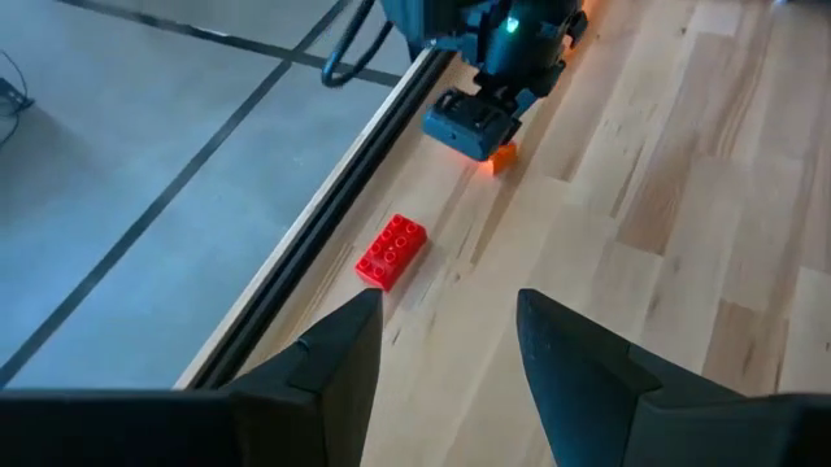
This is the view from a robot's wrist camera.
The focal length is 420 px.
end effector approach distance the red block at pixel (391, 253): 235 millimetres
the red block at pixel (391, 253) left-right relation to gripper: Left
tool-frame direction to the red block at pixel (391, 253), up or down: Down
